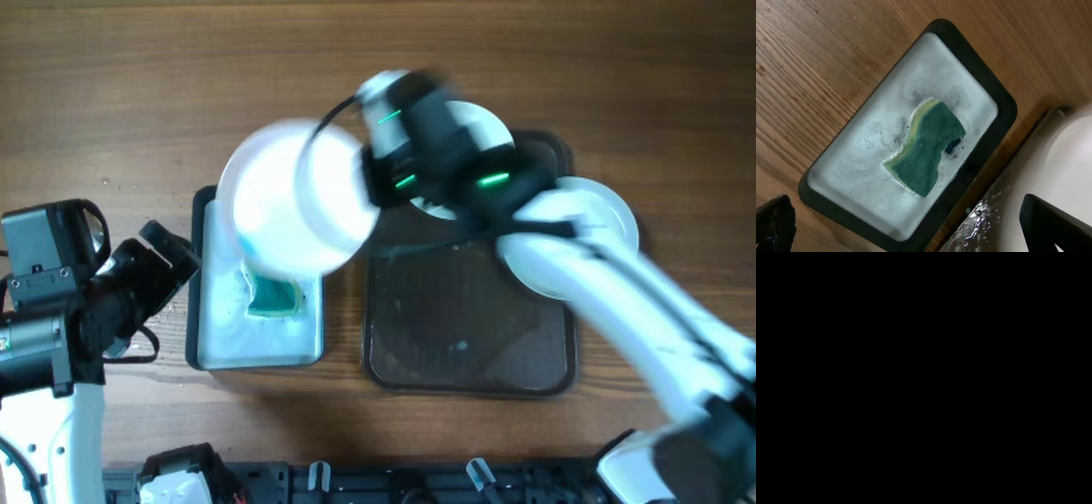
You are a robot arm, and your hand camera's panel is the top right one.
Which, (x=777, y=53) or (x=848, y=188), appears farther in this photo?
(x=848, y=188)

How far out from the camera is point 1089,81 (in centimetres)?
46.9

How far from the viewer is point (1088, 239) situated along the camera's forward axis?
0.063 meters

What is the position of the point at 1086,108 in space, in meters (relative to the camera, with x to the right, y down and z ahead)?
(0.315, -0.035, 0.461)

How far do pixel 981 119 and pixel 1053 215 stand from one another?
0.294 m

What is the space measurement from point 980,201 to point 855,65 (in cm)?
28.8

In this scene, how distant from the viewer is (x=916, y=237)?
338 mm

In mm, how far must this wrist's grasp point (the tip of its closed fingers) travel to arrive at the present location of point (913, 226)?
266

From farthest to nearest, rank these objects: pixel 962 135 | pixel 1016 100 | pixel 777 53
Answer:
1. pixel 1016 100
2. pixel 962 135
3. pixel 777 53

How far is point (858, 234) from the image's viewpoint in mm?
300

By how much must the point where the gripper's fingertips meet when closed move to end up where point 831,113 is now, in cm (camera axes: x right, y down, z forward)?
(-10.5, -4.9, 17.7)

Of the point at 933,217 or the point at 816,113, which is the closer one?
the point at 816,113

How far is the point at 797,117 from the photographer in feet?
0.838

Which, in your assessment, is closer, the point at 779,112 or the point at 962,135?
the point at 779,112

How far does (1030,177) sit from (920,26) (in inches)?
12.74

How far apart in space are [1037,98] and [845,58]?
0.327 metres

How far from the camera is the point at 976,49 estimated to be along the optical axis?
34.9 centimetres

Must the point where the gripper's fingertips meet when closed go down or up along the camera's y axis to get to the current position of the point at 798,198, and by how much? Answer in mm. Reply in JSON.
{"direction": "down", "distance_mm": 55}

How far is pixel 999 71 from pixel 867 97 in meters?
0.215

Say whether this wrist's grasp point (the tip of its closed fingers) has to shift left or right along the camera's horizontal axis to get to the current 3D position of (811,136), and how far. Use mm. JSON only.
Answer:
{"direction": "left", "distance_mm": 127}

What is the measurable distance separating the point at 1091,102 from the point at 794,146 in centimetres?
54.1

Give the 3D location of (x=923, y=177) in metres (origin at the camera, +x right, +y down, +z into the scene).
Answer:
(-0.001, 0.069, 0.303)

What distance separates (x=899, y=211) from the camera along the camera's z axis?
0.322 metres

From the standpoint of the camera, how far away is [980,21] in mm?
347

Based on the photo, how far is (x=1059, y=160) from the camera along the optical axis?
42.8cm

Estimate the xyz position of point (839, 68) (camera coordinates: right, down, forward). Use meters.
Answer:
(-0.103, -0.070, 0.270)

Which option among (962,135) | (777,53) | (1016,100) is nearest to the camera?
(777,53)
